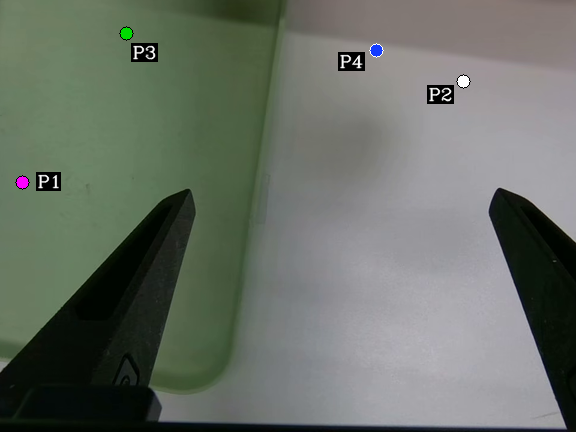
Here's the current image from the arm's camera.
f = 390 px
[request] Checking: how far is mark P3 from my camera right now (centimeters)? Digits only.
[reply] 24.0
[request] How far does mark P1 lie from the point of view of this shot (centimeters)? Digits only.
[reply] 25.2
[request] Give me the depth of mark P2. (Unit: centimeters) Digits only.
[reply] 22.6
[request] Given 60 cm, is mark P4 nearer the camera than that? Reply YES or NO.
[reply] YES
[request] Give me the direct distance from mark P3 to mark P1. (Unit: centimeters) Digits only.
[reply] 11.4
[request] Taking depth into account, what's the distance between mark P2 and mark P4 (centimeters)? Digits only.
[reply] 5.5
